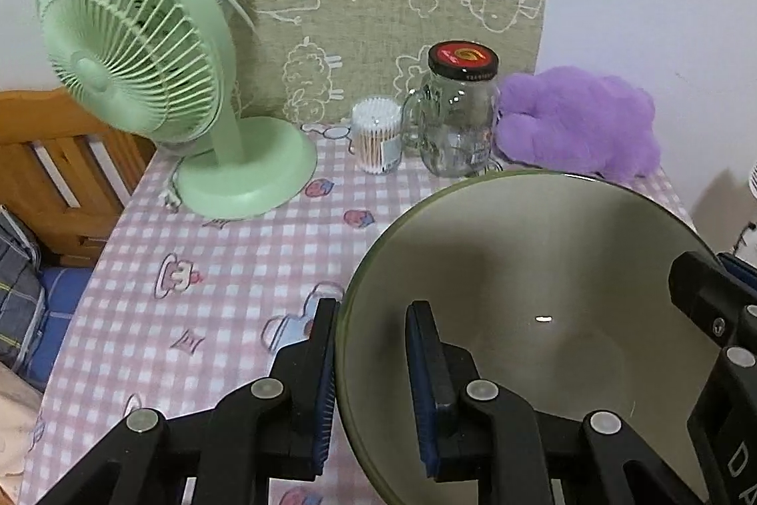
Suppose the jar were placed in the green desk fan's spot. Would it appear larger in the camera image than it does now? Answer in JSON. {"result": "yes"}
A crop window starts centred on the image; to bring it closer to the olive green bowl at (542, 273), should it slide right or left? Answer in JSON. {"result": "right"}
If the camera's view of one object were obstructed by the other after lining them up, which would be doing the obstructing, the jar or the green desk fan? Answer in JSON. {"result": "the green desk fan"}
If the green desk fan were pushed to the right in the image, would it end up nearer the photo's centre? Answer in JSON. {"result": "yes"}
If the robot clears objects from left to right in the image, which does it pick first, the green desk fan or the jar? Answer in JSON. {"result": "the green desk fan"}
